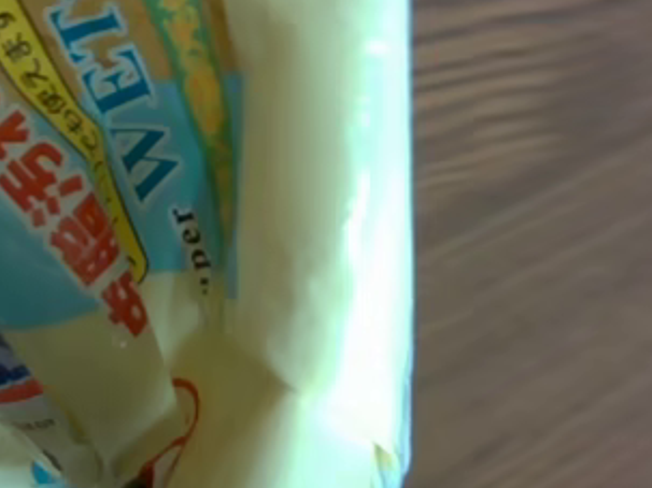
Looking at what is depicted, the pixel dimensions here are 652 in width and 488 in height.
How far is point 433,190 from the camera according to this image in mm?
219

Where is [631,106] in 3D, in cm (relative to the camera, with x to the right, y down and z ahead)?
(9.8, -4.5, 25.3)

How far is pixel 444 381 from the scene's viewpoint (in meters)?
0.24

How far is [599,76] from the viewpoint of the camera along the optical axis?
0.24 m

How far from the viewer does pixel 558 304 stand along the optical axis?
10.02 inches

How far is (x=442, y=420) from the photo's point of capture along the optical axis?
0.784ft

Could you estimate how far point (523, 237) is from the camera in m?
0.24

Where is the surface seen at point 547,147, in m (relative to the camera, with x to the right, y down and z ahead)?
(0.068, -0.030, 0.239)

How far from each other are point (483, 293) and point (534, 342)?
31 mm

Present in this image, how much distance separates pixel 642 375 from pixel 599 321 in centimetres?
3.5

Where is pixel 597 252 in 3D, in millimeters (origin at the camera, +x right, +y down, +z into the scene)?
(90, 3, 259)

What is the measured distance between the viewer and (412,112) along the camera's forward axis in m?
0.21

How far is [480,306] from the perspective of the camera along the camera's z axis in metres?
0.24

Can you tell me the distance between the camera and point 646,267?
0.896ft

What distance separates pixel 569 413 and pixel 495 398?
1.44 inches

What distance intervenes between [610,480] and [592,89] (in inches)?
5.87

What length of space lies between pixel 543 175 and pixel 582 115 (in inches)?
0.91

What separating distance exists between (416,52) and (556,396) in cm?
13.4
